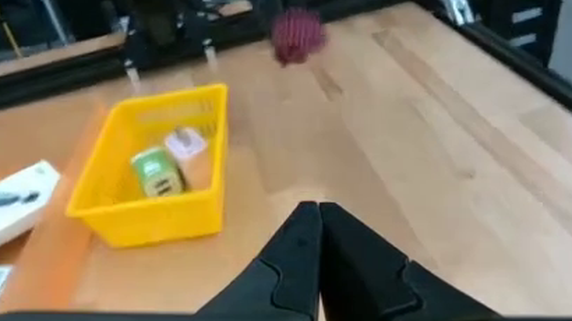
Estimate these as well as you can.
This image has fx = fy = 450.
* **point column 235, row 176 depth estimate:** 40.8 cm
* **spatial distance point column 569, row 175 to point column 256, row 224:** 24.2 cm
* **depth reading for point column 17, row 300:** 27.0 cm
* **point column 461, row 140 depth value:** 39.4 cm
